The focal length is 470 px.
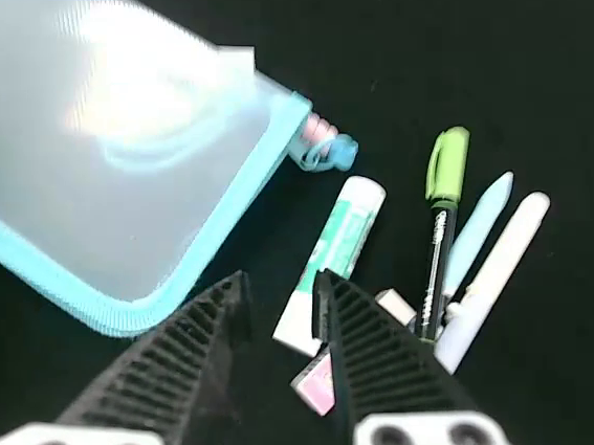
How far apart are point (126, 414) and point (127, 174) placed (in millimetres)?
150

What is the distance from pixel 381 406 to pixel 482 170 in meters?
0.182

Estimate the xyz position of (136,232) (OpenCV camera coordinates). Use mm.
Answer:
(-71, 5, 209)

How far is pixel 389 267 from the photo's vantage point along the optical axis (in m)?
0.222

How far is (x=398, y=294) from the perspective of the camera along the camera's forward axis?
0.720 ft

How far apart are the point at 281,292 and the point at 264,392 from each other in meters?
0.042

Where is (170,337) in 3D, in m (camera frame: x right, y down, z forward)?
(-0.027, 0.024, 0.101)

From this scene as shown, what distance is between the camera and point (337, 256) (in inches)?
7.81

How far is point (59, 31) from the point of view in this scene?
0.734 ft

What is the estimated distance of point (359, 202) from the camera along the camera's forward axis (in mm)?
207

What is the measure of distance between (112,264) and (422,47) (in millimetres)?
189

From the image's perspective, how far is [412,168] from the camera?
0.769ft

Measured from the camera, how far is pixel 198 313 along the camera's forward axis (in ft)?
0.360

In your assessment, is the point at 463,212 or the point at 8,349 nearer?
the point at 8,349

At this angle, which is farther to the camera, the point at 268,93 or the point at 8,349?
the point at 268,93

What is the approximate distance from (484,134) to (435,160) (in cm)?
3.5

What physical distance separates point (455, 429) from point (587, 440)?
0.605 feet

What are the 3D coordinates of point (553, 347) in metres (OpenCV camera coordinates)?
(0.118, 0.057, 0.224)

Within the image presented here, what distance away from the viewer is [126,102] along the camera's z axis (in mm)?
221

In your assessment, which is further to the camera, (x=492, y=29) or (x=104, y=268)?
(x=492, y=29)

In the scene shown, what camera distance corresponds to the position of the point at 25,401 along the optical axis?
19.0 cm
